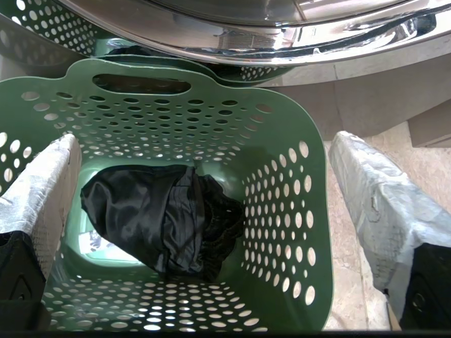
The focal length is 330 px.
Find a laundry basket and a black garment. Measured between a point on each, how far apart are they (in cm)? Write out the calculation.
Laundry basket: at (153, 115), depth ≈ 43.3 cm
Black garment: at (156, 207), depth ≈ 51.7 cm
Offset in the image plane ≈ 13.2 cm
Depth offset = 51.7 - 43.3 = 8.4 cm
Straight-line distance = √(offset in the image plane² + depth offset²) = √(13.2² + 8.4²) = 15.6 cm
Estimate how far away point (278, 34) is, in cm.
28.1
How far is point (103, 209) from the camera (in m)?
0.56
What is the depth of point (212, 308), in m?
0.44
